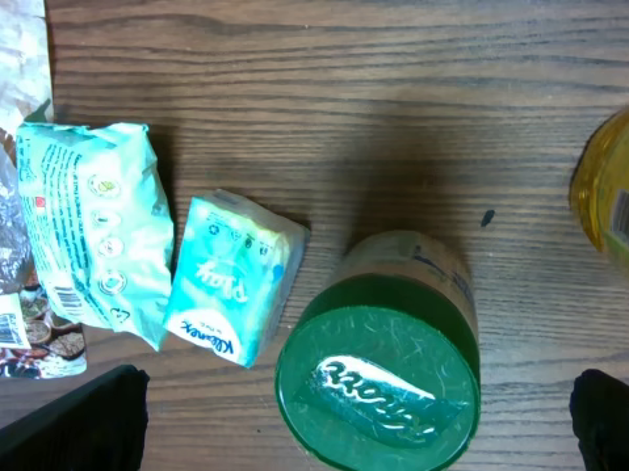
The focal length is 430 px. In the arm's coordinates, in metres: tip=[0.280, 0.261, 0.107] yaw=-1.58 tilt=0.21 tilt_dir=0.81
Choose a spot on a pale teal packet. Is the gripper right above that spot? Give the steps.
Pale teal packet: pixel (100, 225)
Going straight down, the gripper lands at: (385, 327)
Gap right in the picture ≈ -0.143 m
Gap up in the picture ≈ 0.008 m
Picture right, in the arm's axes = (cos(yaw), sin(yaw)) = (cos(-1.58), sin(-1.58)) = (-0.009, -1.000)
Picture up, in the arm's axes = (-sin(yaw), cos(yaw)) = (1.000, -0.009)
Move = gap right · picture right + gap up · picture up = -0.143 · (-0.009, -1.000) + 0.008 · (1.000, -0.009) = (0.009, 0.143) m
Goal = tip + move = (0.280, 0.261) + (0.009, 0.143) = (0.289, 0.404) m
Length of the move = √(0.009² + 0.143²) = 0.143 m
Lined up (within 0.02 m)? 0.143 ≥ 0.02, so no
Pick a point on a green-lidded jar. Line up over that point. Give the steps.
Green-lidded jar: pixel (380, 381)
Going straight down, the gripper lands at: (385, 327)
Gap right in the picture ≈ -0.002 m
Gap up in the picture ≈ -0.018 m
Picture right, in the arm's axes = (cos(yaw), sin(yaw)) = (cos(-1.58), sin(-1.58)) = (-0.009, -1.000)
Picture up, in the arm's axes = (-sin(yaw), cos(yaw)) = (1.000, -0.009)
Move = gap right · picture right + gap up · picture up = -0.002 · (-0.009, -1.000) + (-0.018) · (1.000, -0.009) = (-0.018, 0.002) m
Goal = tip + move = (0.280, 0.261) + (-0.018, 0.002) = (0.262, 0.263) m
Length of the move = √((-0.018)² + 0.002²) = 0.018 m
Lined up before the move (within 0.02 m)? 0.018 < 0.02, so yes
